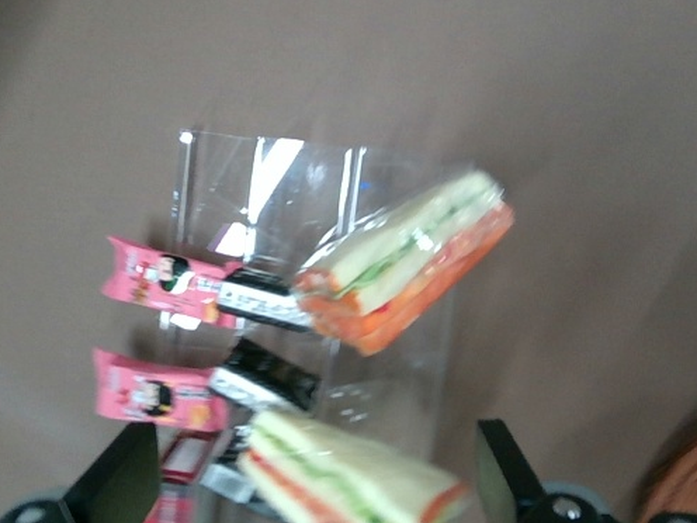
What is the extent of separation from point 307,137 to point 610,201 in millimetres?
285

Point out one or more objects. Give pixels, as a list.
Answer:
- small clear-wrapped orange-and-pale striped sandwich (409, 262)

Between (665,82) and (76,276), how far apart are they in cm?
57.9

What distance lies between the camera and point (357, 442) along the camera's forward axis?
353 millimetres

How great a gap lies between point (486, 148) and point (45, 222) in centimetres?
42.6

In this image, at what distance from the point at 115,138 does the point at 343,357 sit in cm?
30.0

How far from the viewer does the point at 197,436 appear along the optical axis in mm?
504

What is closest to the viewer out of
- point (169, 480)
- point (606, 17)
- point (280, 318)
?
point (280, 318)

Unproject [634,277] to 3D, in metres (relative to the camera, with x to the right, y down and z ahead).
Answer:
(0.266, 0.015, 0.499)

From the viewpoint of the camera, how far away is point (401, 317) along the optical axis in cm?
27.6

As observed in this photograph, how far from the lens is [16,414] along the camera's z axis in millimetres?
555

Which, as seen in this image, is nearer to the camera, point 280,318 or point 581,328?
point 280,318

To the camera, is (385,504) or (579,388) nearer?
(385,504)

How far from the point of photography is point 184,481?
438 millimetres

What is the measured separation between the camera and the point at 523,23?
1.544ft

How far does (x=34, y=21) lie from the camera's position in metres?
0.496

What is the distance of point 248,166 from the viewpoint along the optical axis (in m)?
0.505

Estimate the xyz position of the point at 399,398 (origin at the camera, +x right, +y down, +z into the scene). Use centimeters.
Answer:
(5.0, 13.3, 53.0)
